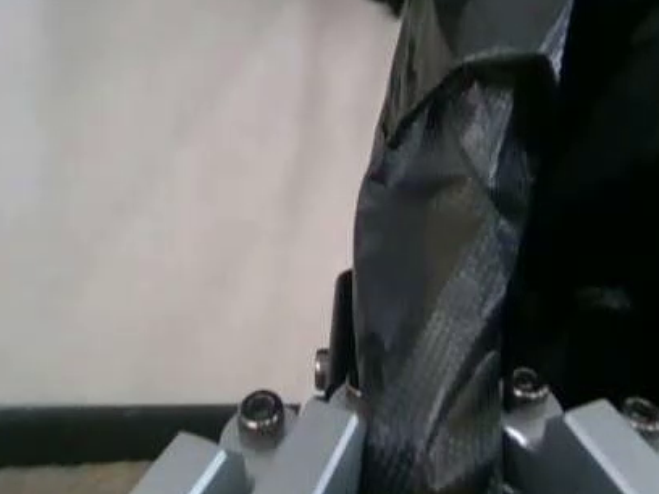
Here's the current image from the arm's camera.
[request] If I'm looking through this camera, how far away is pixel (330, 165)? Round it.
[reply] 0.46 meters
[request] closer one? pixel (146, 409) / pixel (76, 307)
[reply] pixel (76, 307)
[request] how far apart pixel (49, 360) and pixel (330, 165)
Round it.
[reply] 0.26 meters
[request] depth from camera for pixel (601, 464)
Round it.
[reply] 0.07 meters
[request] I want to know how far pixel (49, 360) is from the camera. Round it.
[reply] 0.45 meters
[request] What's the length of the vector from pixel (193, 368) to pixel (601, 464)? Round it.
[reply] 0.47 meters
